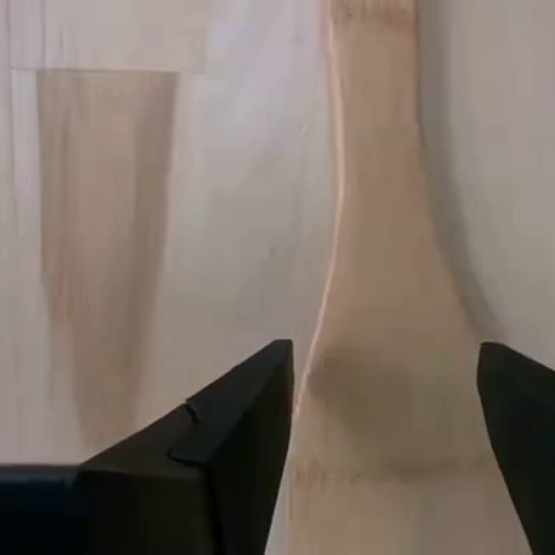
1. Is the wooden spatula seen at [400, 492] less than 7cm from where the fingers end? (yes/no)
Yes
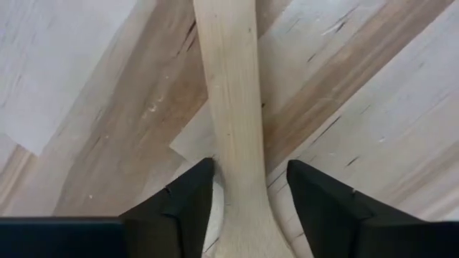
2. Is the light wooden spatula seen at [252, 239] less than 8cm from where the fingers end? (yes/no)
Yes
